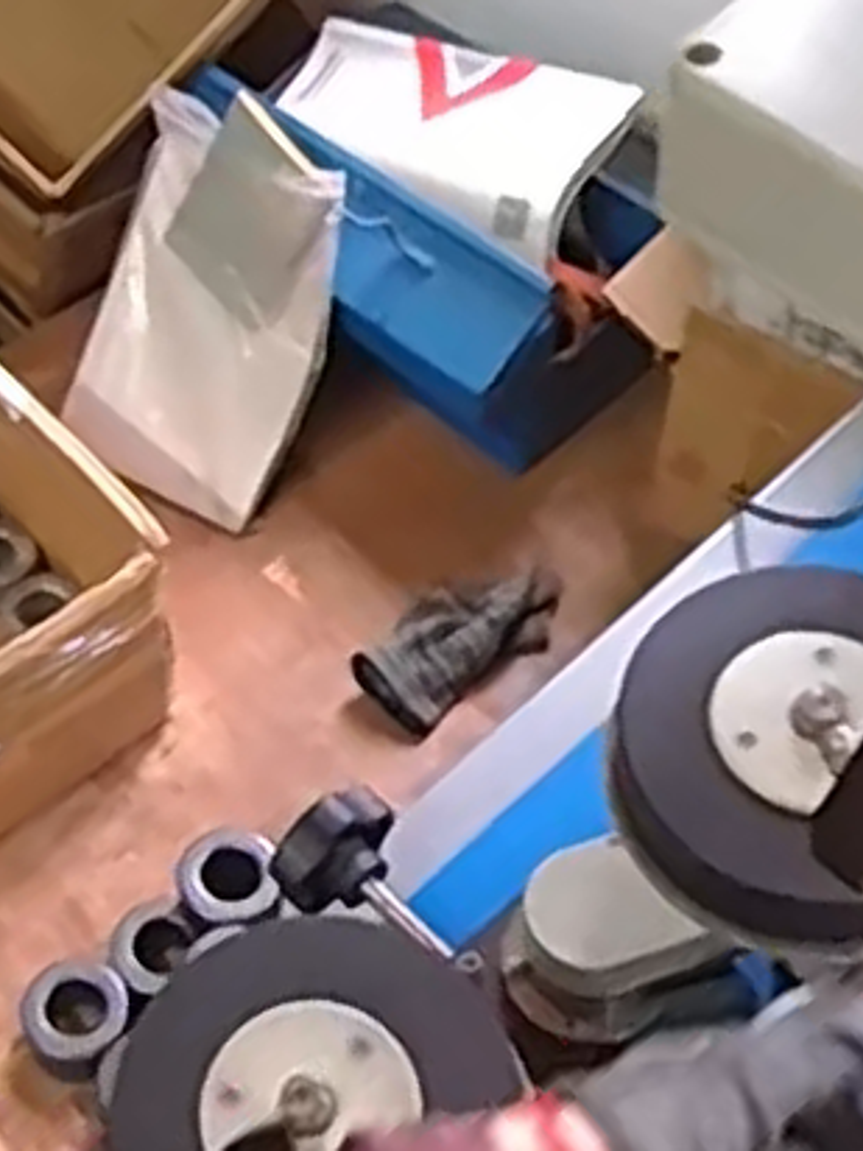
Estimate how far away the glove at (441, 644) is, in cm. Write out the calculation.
Edge pixels: (374, 703), (551, 574)
Physical span ≈ 15.1 cm
Apparent span = √((551 - 374)² + (703 - 574)²) = 219 px
Focal length ≈ 1620 px
Depth = focal length × physical span / apparent span = 1620 × 15.1 / 219 = 111.7 cm
